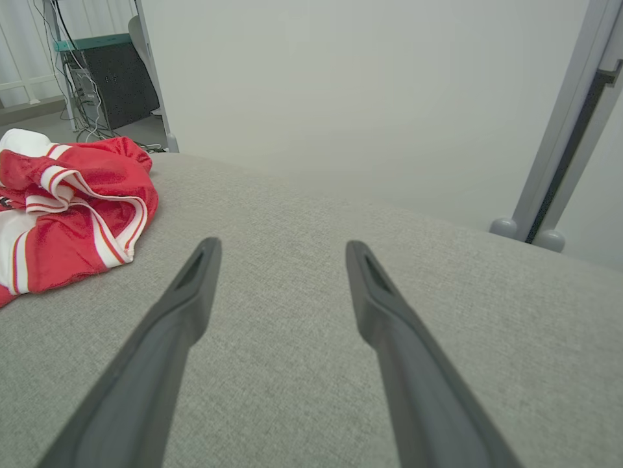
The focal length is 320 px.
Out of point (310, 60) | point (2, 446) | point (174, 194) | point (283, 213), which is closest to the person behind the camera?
point (2, 446)

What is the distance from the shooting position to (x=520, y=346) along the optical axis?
207mm

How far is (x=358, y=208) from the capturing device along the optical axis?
37.3cm

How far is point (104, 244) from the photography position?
0.260 meters

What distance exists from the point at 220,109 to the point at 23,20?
8.119 feet

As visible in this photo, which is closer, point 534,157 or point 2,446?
point 2,446

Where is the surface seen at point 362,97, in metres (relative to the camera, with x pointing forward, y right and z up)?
(0.615, 0.097, 0.263)

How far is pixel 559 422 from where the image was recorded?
16.7cm

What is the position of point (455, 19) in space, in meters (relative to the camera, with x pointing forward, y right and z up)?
(0.484, 0.217, 0.325)

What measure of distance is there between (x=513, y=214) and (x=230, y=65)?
2.249 ft

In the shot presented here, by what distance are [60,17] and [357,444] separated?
2148mm

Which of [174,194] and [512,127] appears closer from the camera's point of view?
[174,194]

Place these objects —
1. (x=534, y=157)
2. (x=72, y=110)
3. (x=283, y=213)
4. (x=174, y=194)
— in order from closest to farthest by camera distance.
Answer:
(x=283, y=213)
(x=174, y=194)
(x=534, y=157)
(x=72, y=110)

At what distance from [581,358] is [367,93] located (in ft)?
1.754

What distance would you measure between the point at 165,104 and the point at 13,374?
95.9 centimetres

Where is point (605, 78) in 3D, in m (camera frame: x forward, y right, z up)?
(0.430, 0.393, 0.207)

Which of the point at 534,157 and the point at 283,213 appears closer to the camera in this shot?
the point at 283,213

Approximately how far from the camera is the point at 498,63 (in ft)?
1.579

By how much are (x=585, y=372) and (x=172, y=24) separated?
3.298 ft

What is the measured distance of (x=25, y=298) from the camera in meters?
0.235

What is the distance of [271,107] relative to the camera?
2.436ft

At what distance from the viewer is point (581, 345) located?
0.209 metres

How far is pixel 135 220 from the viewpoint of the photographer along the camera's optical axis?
304 mm
